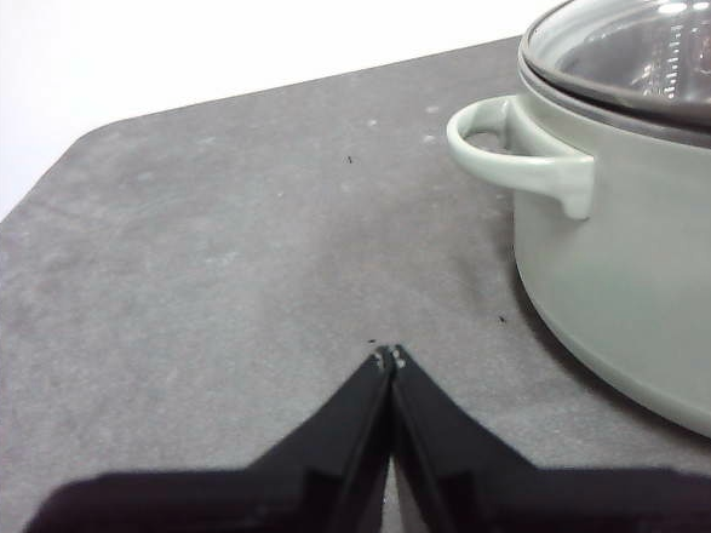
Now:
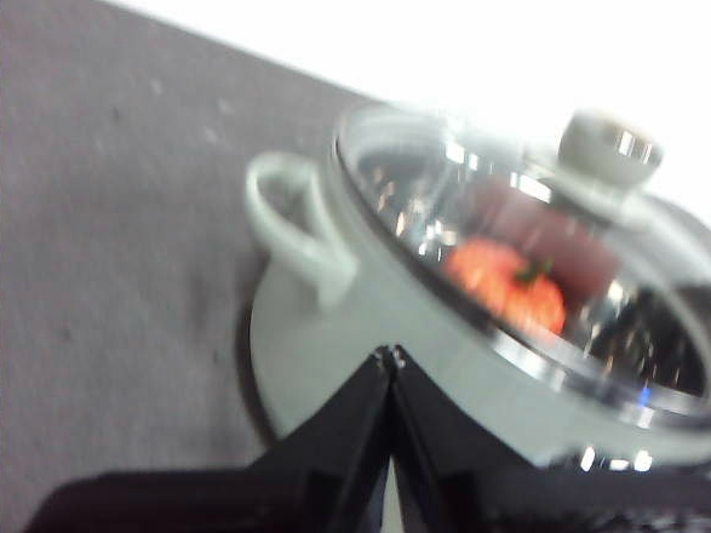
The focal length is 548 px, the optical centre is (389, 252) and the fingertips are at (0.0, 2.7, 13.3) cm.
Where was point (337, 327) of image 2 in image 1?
[602, 232]
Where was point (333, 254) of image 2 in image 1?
[565, 161]
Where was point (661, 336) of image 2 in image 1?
out of view
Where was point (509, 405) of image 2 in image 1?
out of view
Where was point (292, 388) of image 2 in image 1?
[583, 316]
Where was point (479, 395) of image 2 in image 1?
out of view
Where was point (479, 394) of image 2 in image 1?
out of view
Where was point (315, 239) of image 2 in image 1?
[539, 155]
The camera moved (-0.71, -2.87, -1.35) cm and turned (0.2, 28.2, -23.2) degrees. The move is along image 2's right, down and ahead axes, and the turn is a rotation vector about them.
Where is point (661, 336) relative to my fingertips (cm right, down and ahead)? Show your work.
Same point in image 1: out of view, so can't triangulate
Depth by eye ≈ 31.8 cm
Right of the camera = (x - centre x) × depth / focal length = (661 - 389) × 31.8 / 548 = 15.8 cm
Down from the camera = (y - centre y) × depth / focal length = (336 - 252) × 31.8 / 548 = 4.9 cm
Offset = (right, down, depth) - fingertips = (15.8, 4.9, 31.8) - (0.0, 2.7, 13.3) = (15.8, 2.2, 18.5) cm
Is that point where the fingertips would close? no
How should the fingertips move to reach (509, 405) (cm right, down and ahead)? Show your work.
Same point in image 1: out of view, so can't triangulate
Depth by eye ≈ 20.1 cm
Right of the camera = (x - centre x) × depth / focal length = (509 - 389) × 20.1 / 548 = 4.4 cm
Down from the camera = (y - centre y) × depth / focal length = (405 - 252) × 20.1 / 548 = 5.6 cm
Offset = (right, down, depth) - fingertips = (4.4, 5.6, 20.1) - (0.0, 2.7, 13.3) = (4.4, 2.9, 6.8) cm
Is that point where the fingertips would close? no
